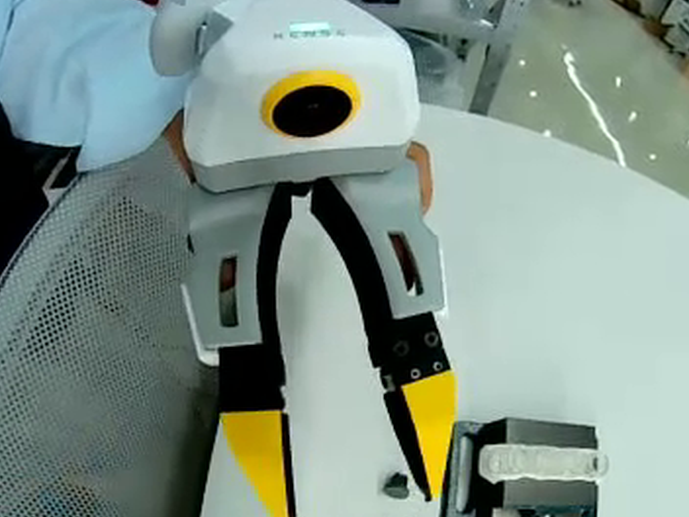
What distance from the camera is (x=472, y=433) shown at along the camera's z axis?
0.910ft

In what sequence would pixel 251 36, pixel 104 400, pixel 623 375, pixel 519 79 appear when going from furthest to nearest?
pixel 519 79, pixel 623 375, pixel 104 400, pixel 251 36

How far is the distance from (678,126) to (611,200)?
9.889 feet

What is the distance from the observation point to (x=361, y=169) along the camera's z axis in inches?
5.90

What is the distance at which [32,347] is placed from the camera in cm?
19.7

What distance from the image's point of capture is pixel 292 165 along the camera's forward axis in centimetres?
13.9

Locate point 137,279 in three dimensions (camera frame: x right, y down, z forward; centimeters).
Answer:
(-14.6, 0.8, 26.9)

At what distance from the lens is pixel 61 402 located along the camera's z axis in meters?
0.212

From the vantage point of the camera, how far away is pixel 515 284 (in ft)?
1.180

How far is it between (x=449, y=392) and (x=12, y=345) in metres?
0.239

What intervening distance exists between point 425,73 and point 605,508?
4.055ft

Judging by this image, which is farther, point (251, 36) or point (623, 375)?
point (623, 375)

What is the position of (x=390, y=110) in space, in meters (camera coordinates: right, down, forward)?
(0.013, -0.046, 0.121)

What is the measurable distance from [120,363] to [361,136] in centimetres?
23.2

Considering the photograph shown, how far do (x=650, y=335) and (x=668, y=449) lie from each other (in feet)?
0.396

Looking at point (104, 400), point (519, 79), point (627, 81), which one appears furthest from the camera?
point (627, 81)

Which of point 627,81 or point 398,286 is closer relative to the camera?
point 398,286

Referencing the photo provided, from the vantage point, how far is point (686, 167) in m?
2.052

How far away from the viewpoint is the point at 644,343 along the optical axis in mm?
336

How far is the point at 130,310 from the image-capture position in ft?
0.864

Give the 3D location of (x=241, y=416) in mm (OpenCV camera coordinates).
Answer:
(-37, 55, 135)

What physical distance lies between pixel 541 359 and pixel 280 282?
0.233 m
